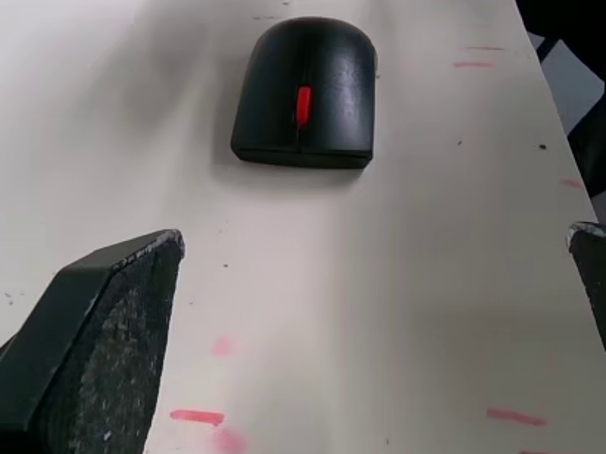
Input: Which is farther out, the point at x=271, y=247 or the point at x=152, y=31? Return JSON.
Output: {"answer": "point at x=152, y=31"}
Input: Which would the camera see as farther away: the point at x=302, y=326 or the point at x=165, y=297? Return JSON.
Output: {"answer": "point at x=302, y=326"}
Input: Estimate the camera's range to the point at x=224, y=393. (in cm) Return JSON.
Output: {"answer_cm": 16.6}
Input: Quick one: the point at x=436, y=329 nearer the lens than the point at x=21, y=350? Return JSON.
Output: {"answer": false}
